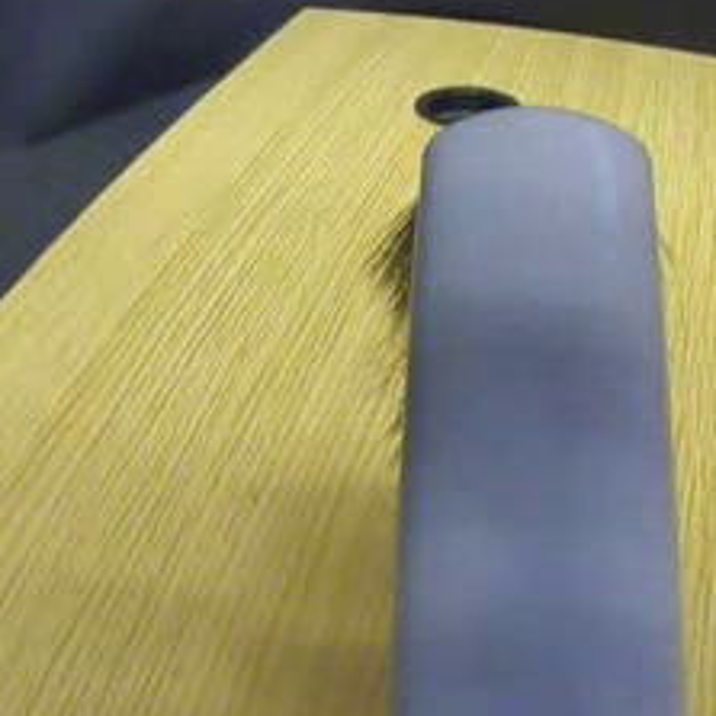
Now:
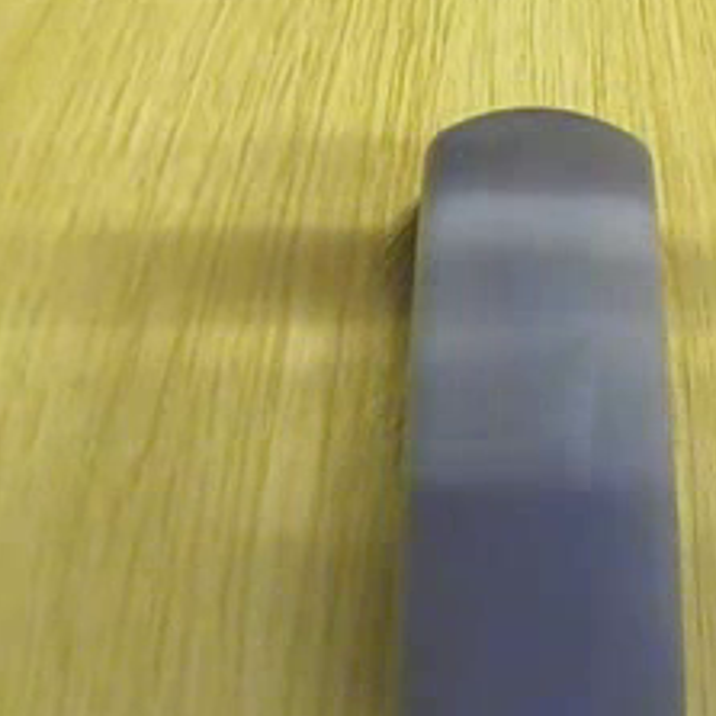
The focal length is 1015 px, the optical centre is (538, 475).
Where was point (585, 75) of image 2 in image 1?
out of view
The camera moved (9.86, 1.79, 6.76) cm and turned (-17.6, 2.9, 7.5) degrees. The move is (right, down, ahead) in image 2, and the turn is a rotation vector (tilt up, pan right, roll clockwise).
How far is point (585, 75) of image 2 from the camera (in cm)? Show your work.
Same point in image 1: out of view, so can't triangulate
Estimated depth ≈ 26.0 cm
